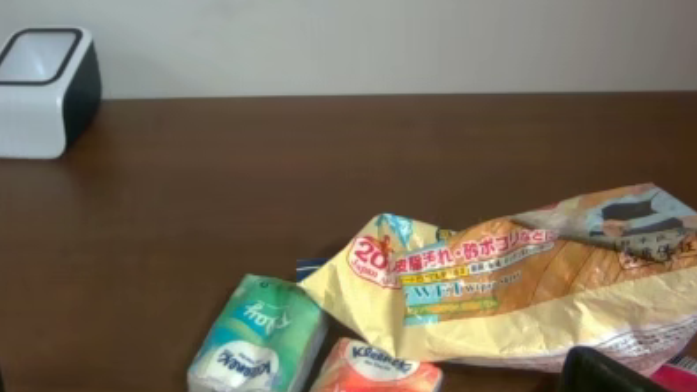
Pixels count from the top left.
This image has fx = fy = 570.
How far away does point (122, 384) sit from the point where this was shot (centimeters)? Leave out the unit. 29.5
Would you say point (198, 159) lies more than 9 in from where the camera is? Yes.
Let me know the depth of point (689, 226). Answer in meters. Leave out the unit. 0.228
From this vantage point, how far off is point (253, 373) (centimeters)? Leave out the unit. 27.4
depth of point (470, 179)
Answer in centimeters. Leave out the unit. 48.2
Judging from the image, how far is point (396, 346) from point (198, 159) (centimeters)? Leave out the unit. 28.6
